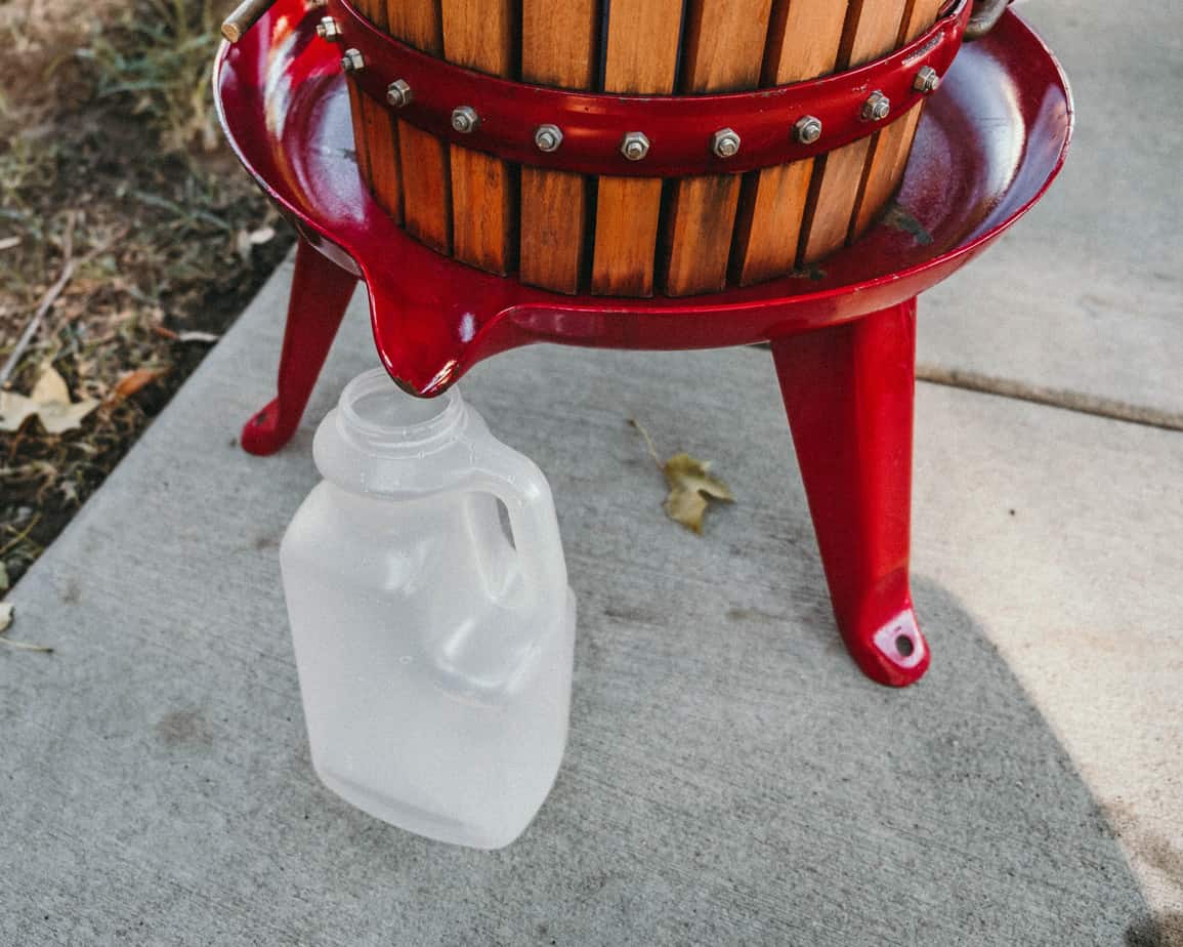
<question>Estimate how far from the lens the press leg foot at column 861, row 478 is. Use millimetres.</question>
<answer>770mm from the camera.</answer>
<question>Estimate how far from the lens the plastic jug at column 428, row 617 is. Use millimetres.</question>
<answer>697mm from the camera.</answer>
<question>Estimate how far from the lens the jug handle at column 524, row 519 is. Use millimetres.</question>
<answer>662mm from the camera.</answer>
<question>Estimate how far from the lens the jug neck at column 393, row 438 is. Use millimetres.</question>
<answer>632mm from the camera.</answer>
